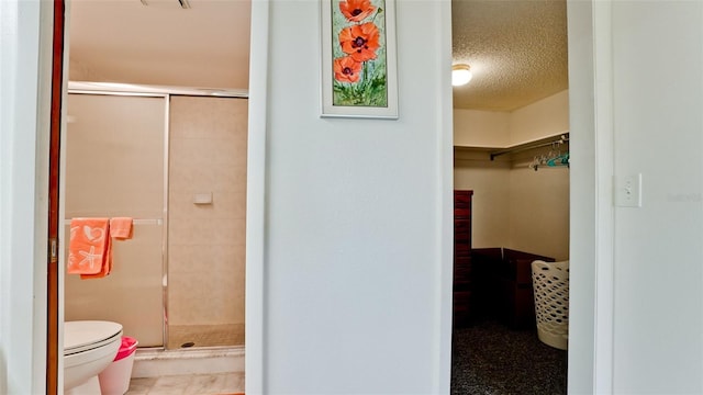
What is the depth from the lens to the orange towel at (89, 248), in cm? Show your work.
Edges: (89, 217), (89, 277)
Real span across the view ~ 34.9 cm
Span in pixels = 277 - 217 = 60 px
Focal length ~ 330 px
Distance from the camera = focal length * real span / span in pixels = 330 * 34.9 / 60 = 191.9 cm
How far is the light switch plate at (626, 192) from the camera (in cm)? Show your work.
Edges: (630, 174), (630, 207)
Real span across the view ~ 10.7 cm
Span in pixels = 207 - 174 = 33 px
Distance from the camera = focal length * real span / span in pixels = 330 * 10.7 / 33 = 107.0 cm
